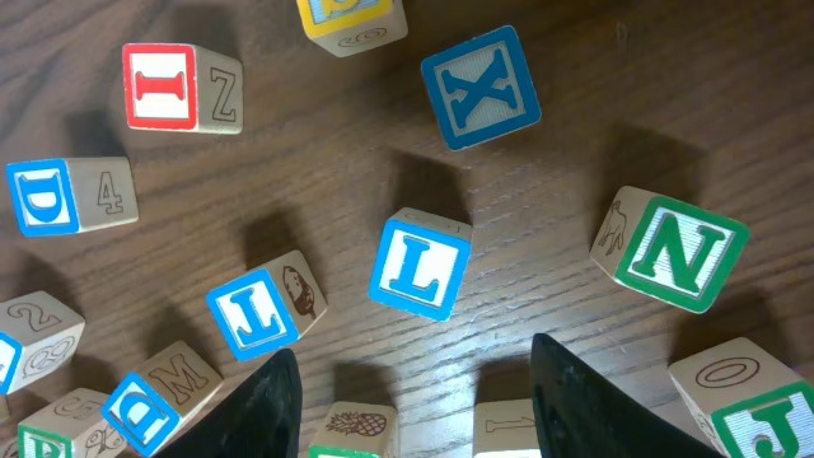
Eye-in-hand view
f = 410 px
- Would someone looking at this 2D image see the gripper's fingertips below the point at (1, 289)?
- yes
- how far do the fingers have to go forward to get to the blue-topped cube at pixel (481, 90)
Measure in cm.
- 6.0 cm
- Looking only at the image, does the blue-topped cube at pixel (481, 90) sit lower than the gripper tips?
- no
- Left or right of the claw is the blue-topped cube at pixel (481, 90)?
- right
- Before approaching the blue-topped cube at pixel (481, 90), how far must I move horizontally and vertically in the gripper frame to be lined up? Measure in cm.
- 2.4 cm to the right; 5.7 cm up
